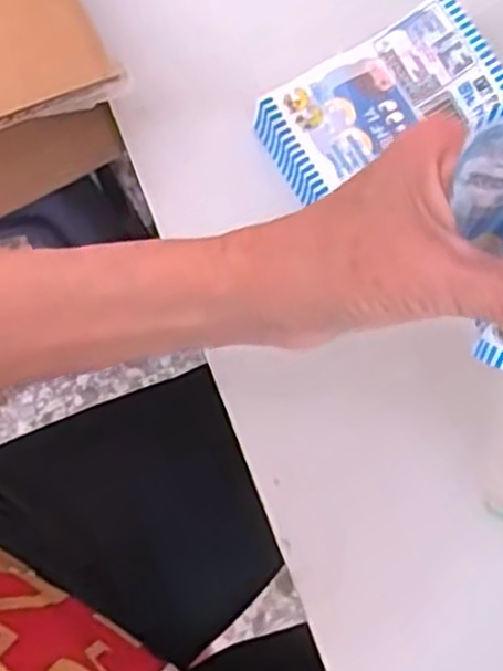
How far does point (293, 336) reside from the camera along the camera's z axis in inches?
11.84

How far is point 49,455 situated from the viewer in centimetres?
56.7

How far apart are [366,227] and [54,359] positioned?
0.12 metres

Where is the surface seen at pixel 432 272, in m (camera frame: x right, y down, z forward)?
(0.057, -0.020, 0.271)

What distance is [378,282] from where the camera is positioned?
27.4cm

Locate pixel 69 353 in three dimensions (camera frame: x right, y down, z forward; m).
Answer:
(-0.067, 0.006, 0.313)

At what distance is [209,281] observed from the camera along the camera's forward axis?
289 mm

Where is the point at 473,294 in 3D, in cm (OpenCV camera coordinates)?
(7.0, -1.3, 27.3)

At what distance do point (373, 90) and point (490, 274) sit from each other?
0.17 meters

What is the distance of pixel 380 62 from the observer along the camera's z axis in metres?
0.41

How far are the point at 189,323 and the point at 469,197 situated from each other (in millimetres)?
103

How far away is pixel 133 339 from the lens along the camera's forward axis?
1.011 feet

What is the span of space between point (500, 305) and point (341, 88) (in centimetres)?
17.3

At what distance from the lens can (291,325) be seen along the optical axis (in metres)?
0.29

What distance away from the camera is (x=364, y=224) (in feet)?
0.91

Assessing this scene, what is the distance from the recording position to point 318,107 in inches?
15.83
